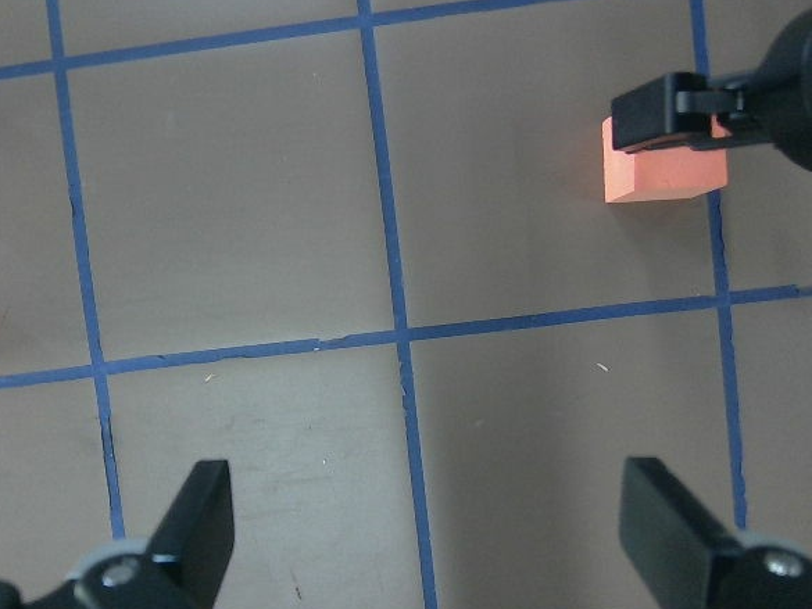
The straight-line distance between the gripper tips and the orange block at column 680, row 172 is thirty-five centimetres.
